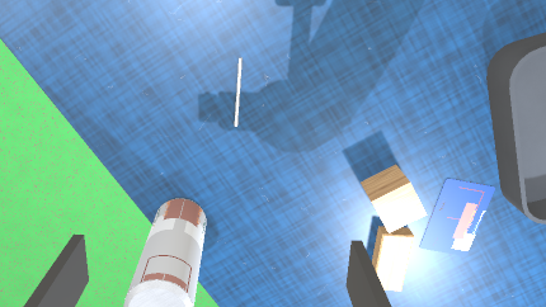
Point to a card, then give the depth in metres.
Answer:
[456, 217], 0.473 metres

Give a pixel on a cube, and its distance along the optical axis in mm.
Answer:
[394,198], 414 mm

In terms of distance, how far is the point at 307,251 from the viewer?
48.0 cm

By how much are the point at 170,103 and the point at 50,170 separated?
1.187m

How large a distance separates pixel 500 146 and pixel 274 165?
0.722 feet

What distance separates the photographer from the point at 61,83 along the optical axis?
390 millimetres

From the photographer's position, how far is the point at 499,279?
51.0cm

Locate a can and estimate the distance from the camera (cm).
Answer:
(168,270), 33.6 cm

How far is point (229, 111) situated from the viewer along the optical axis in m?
0.411

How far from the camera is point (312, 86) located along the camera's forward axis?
40.8 cm

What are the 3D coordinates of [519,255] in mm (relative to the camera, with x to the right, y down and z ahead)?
(270, 111, 498)

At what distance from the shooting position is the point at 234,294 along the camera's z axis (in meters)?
0.497

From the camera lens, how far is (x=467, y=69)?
0.411m

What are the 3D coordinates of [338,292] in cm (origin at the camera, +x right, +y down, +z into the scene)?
(7.3, 15.6, 50.4)

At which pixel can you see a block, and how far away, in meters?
(392,256), 0.468 meters

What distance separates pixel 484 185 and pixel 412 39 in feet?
0.577

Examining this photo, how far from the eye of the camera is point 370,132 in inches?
16.93
